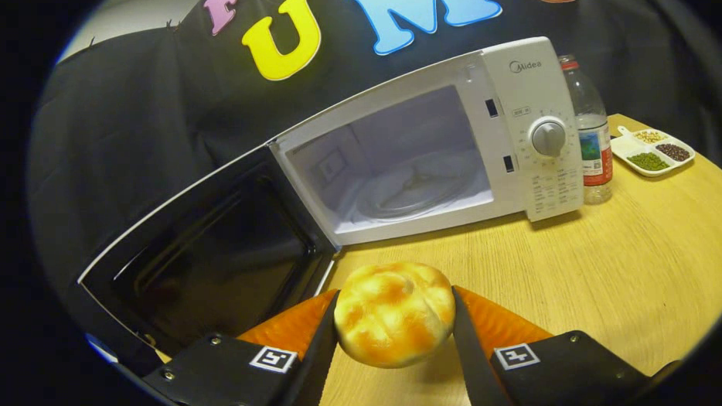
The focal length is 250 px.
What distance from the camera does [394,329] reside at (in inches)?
3.92

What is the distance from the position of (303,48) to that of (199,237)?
2.245 ft

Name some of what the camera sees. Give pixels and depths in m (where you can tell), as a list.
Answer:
- control panel [544,136]: 0.197 m
- white microwave [428,144]
- light wooden table [630,275]
- small white divided dish [652,151]
- glass turntable [409,193]
- clear plastic water bottle [590,136]

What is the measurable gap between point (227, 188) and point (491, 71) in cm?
31.8

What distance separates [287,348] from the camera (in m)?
0.08

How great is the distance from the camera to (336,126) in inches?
10.96

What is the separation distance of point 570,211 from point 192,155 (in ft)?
3.97

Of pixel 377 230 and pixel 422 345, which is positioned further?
pixel 377 230

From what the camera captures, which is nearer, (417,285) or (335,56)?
(417,285)

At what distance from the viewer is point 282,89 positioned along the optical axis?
71.1 cm

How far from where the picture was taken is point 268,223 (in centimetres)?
32.4

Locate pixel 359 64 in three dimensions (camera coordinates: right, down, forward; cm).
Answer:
(-1.6, -42.4, 58.7)

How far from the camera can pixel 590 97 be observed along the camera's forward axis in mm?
172

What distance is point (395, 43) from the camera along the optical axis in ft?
1.68

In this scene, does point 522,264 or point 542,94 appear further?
point 522,264

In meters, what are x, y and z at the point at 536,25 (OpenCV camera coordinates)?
(0.384, -0.474, 0.327)

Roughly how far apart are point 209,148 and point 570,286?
1222 millimetres

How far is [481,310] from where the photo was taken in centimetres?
10.4
